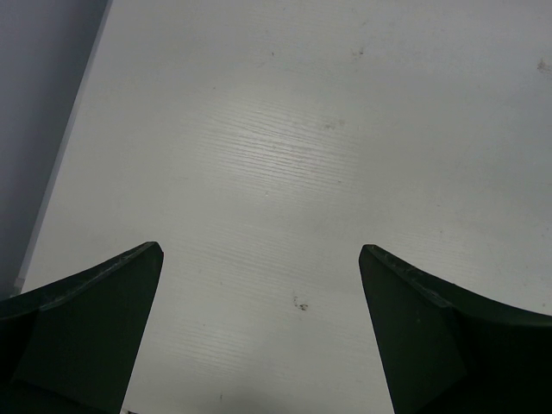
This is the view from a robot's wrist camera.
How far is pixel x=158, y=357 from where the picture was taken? About 32.6 cm.
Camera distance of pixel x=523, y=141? About 33.9 cm.
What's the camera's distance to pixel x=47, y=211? About 34.8 cm.
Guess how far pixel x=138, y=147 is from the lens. About 35.2 cm.
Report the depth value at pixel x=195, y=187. About 34.4 cm.
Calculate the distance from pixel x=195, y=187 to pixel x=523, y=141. About 33.7 cm.
